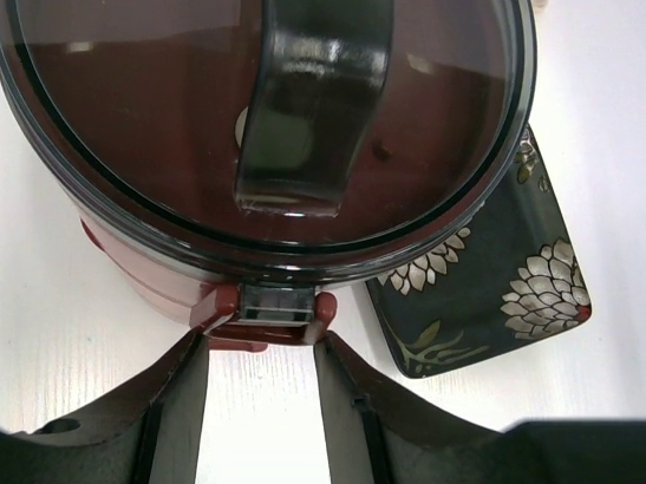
### For a person standing where the camera is and facing the same way, which hand, right or left, is farther from the black flower-patterned plate at (498, 288)? Return JSON.
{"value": "left"}

### Where would the black flower-patterned plate at (498, 288) land, top or bottom, once the image is given a quarter-turn clockwise? Return JSON.
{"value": "bottom"}

